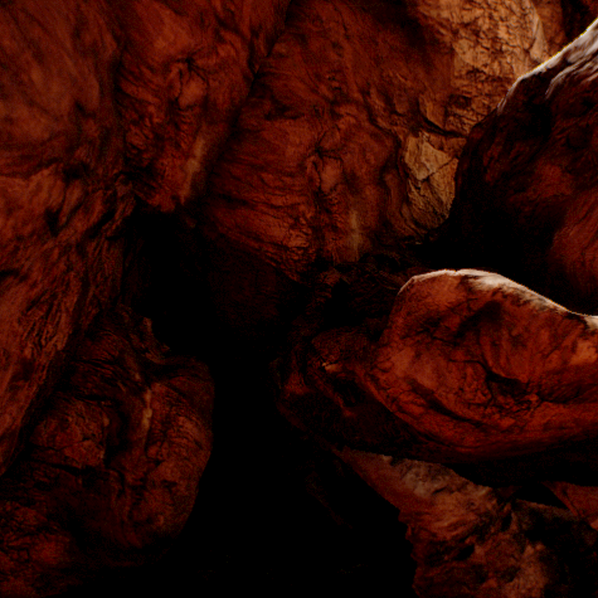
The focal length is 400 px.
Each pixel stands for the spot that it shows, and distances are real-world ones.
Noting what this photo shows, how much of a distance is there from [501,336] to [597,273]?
176 centimetres

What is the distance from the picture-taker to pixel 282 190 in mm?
13772

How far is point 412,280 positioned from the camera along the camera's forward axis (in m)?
7.16

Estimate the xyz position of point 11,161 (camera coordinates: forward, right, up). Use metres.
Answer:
(8.68, -5.96, 2.83)

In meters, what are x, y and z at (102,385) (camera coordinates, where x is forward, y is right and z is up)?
(12.64, -6.15, -2.76)

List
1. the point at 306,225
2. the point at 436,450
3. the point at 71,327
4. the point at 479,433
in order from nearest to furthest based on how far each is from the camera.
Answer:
the point at 479,433, the point at 436,450, the point at 71,327, the point at 306,225

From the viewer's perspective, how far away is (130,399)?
12820 mm

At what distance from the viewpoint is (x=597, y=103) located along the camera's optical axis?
7.33 meters

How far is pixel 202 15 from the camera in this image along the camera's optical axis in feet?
40.2

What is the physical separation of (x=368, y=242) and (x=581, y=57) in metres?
7.87

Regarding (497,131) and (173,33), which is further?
(173,33)

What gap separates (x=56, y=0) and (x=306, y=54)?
695 cm

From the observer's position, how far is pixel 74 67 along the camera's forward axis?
32.7ft

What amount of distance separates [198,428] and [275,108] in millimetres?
11022

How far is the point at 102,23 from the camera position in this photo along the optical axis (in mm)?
11196

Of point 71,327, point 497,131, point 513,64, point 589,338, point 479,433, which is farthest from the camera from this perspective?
point 513,64

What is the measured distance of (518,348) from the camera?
245 inches

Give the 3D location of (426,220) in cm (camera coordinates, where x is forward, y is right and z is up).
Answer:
(1569, 494, 298)

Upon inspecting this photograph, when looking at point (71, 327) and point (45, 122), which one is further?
point (71, 327)

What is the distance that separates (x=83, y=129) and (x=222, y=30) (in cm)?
541

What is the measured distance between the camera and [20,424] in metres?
10.9

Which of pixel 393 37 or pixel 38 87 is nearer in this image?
pixel 38 87

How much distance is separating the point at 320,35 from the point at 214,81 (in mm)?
3750
